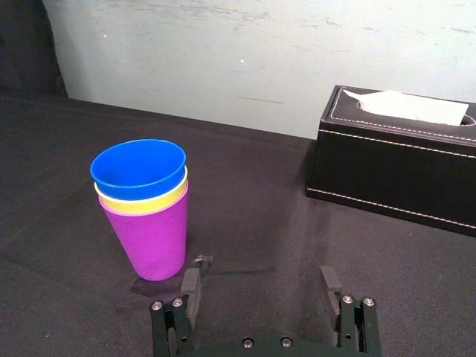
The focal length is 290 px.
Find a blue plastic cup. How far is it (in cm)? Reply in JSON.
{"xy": [141, 169], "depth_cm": 22.8}
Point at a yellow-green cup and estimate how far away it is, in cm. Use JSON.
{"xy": [151, 204], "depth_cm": 18.7}
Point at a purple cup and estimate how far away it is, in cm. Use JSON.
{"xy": [151, 237], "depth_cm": 20.5}
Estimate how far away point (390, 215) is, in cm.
31.5
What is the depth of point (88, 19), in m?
0.779
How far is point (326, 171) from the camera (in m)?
0.315
